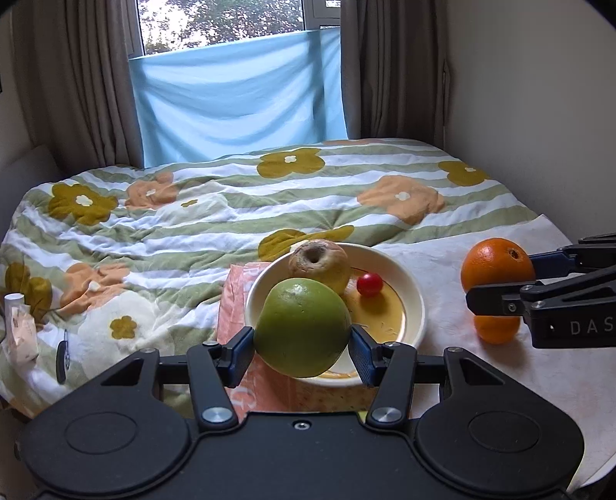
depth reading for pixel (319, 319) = 12.6 centimeters
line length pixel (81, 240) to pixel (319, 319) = 100.4 centimeters
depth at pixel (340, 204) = 86.5 centimeters
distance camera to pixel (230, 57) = 112.9 centimeters
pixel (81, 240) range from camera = 76.5 centimeters
